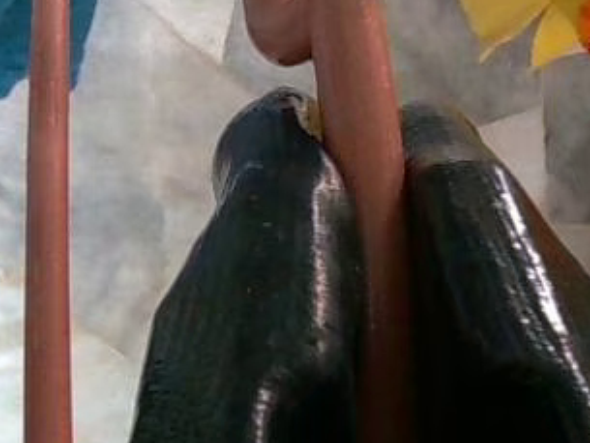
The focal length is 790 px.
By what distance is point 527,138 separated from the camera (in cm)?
101.1

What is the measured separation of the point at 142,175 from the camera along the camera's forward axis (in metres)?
0.797

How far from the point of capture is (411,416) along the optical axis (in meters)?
0.070

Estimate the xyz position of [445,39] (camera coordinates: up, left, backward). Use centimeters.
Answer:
(23.6, -19.6, -99.2)

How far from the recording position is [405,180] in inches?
3.05

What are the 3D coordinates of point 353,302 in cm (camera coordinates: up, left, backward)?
(-0.6, -0.5, -6.5)

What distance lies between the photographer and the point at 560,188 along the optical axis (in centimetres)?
101.4

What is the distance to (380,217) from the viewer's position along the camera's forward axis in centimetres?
7.4

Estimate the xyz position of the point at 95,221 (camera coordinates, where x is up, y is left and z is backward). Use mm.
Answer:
(1, 195, -769)

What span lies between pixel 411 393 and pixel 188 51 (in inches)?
31.77

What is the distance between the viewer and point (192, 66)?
84.0cm

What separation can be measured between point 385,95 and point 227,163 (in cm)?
1.8

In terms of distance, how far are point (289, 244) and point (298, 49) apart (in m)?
0.034

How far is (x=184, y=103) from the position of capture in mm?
830

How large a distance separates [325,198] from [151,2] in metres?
0.816

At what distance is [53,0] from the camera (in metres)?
0.178
